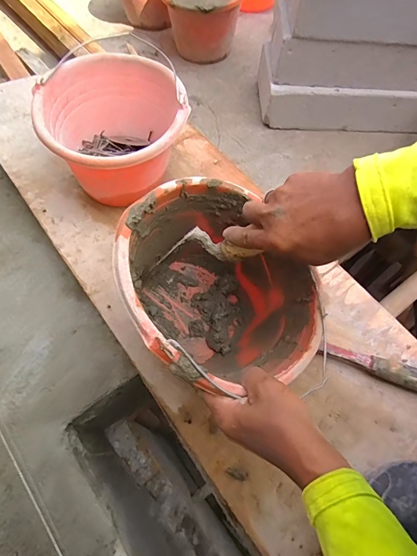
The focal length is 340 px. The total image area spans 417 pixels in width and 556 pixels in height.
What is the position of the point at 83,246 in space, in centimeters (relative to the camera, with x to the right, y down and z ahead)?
(-21.0, -5.3, 57.4)

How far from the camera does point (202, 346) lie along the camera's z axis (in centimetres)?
49.7

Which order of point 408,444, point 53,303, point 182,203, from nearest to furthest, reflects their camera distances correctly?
point 182,203
point 408,444
point 53,303

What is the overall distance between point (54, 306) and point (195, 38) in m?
0.798

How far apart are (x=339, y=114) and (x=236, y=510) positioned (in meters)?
0.836

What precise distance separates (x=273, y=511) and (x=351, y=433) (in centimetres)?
15.0

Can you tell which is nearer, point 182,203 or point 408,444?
point 182,203

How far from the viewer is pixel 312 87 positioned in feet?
2.533

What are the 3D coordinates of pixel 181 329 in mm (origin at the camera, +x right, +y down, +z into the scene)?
(-39, 75, 499)

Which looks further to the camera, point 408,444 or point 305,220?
point 408,444

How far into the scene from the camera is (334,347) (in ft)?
1.681

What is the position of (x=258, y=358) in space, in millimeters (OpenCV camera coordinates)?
(60, 98, 415)

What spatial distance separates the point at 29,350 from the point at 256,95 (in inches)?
32.16

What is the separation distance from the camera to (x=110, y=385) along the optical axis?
0.555 meters

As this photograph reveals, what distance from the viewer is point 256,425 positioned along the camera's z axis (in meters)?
0.299

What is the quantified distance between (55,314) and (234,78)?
0.794 meters

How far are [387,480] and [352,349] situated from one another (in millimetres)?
177

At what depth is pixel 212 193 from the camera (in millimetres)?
426

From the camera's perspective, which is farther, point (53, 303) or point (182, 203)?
point (53, 303)

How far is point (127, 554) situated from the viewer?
18.38 inches

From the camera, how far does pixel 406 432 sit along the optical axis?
487 millimetres

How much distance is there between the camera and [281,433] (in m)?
0.288

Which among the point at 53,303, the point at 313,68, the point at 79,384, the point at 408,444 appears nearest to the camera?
the point at 408,444
